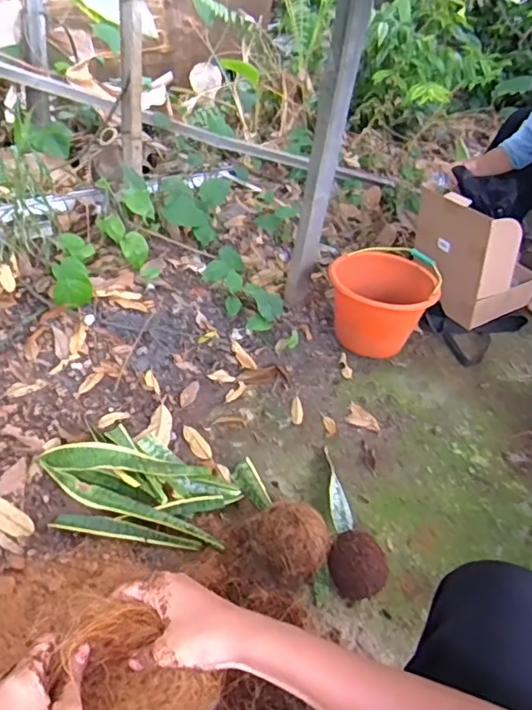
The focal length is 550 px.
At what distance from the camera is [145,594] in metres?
0.453

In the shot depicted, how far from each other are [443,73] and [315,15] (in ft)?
2.031

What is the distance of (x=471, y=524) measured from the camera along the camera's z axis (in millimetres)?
1032

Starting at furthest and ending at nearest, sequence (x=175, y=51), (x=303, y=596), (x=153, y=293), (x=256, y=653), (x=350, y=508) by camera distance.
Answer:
(x=175, y=51) > (x=153, y=293) > (x=350, y=508) > (x=303, y=596) > (x=256, y=653)

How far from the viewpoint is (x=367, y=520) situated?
3.381ft

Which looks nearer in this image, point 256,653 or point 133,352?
point 256,653

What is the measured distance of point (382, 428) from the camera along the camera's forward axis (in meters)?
1.204

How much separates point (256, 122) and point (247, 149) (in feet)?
1.284

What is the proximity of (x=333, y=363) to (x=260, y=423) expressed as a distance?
0.925 ft

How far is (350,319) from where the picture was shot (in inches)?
55.00

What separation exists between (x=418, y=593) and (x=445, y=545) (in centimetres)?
11.1

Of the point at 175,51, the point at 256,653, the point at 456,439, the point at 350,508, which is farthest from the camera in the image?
the point at 175,51

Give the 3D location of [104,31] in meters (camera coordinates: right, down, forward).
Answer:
(-0.524, -1.048, 1.739)

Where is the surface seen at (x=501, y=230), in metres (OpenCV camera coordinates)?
(0.545, -0.288, 1.282)

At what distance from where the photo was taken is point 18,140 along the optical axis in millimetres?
1789

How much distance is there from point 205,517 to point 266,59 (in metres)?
1.833

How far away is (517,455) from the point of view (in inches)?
45.80

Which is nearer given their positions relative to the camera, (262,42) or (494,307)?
(494,307)

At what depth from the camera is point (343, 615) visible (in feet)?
2.899

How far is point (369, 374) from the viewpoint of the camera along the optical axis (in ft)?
4.441

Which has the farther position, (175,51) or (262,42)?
(175,51)

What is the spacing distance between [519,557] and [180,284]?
3.257ft

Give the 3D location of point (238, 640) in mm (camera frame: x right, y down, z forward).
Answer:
(-20, 208, 414)
